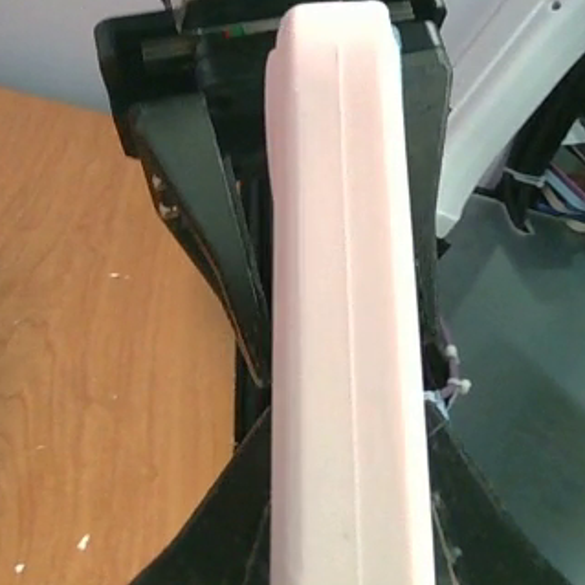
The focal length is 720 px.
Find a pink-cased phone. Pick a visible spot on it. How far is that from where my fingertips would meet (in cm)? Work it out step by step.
Where the fingertips would meet: at (350, 450), depth ≈ 9.5 cm
Pink-cased phone: at (353, 505), depth ≈ 5.6 cm
Ahead = object depth − fingertip depth = 5.6 − 9.5 = -3.9 cm
Right of the fingertips ≈ 0.0 cm
Down from the fingertips ≈ -1.0 cm
Straight-line distance = √(ahead² + right² + down²) = √((-3.9)² + 0.0² + (-1.0)²) = 4.0 cm
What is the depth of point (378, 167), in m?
0.069
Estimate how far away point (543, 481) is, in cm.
52.0
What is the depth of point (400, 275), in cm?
6.5
